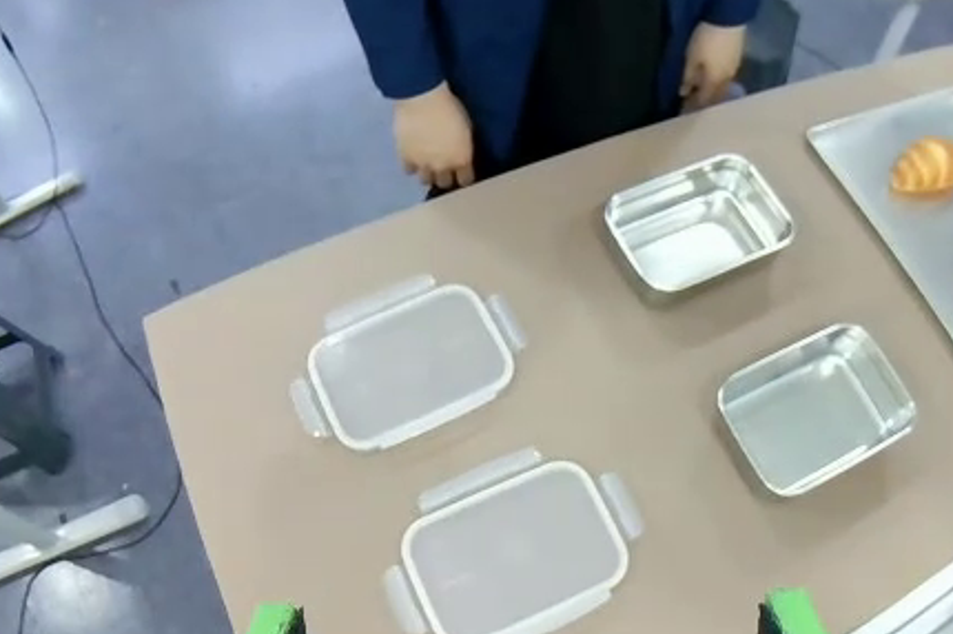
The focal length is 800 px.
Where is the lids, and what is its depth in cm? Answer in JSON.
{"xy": [406, 362], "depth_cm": 78.2}
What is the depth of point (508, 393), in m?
0.778
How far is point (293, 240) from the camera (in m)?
1.894
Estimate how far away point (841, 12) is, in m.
2.276
